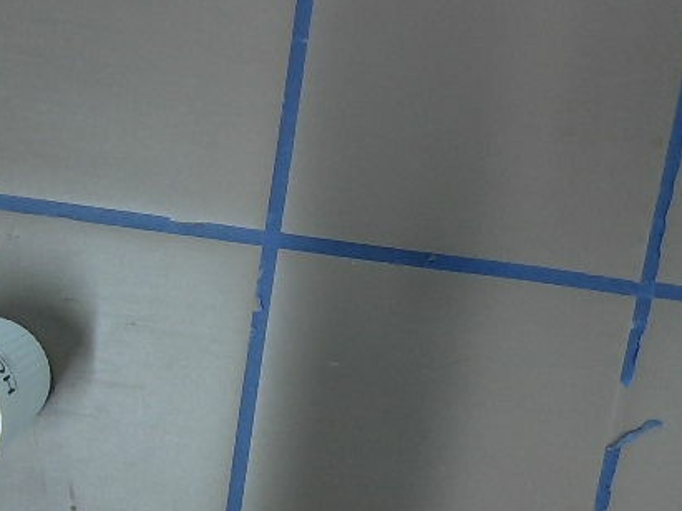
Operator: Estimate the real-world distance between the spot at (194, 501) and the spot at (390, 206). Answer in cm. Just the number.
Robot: 22.8
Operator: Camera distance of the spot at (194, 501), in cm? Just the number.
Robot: 48.9
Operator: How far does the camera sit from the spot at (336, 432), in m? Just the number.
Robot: 0.491
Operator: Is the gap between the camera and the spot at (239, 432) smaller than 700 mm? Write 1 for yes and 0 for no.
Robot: 1
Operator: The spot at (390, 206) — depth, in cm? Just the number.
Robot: 48.1
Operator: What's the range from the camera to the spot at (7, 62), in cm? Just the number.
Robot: 45.8
